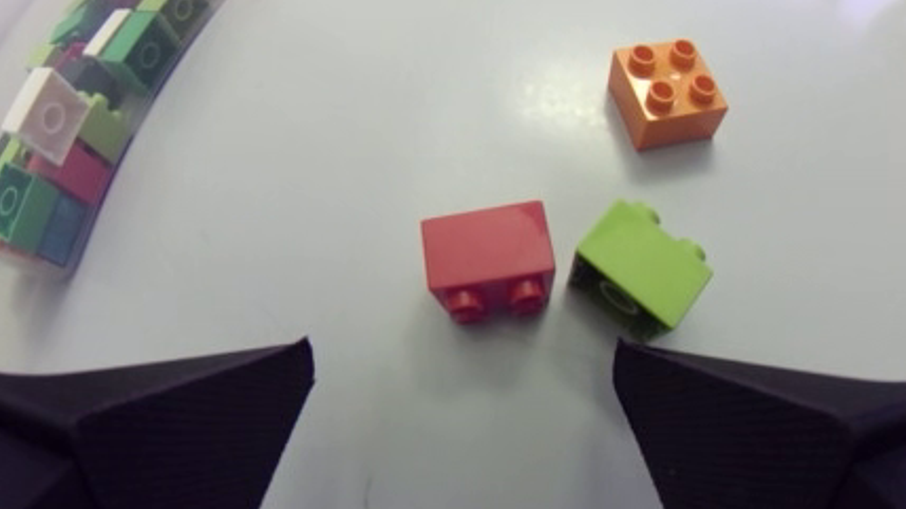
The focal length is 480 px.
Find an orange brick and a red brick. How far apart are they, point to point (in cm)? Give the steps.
Orange brick: at (670, 93), depth ~ 13.9 cm
Red brick: at (491, 260), depth ~ 11.7 cm
Gap in the image plane ~ 7.9 cm
Depth gap = 13.9 - 11.7 = 2.2 cm
Straight-line distance = sqrt(gap in the image plane**2 + depth gap**2) = sqrt(7.9**2 + 2.2**2) = 8.2 cm
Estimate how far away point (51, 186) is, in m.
0.15
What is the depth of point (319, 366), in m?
0.14
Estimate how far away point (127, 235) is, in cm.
17.5
